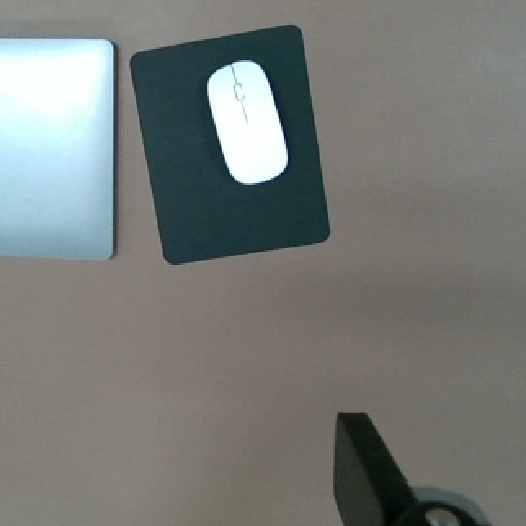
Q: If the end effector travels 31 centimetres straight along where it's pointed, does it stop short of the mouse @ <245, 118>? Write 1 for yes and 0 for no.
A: 1
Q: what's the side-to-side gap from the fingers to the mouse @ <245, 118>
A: Maybe 6.2 centimetres to the right.
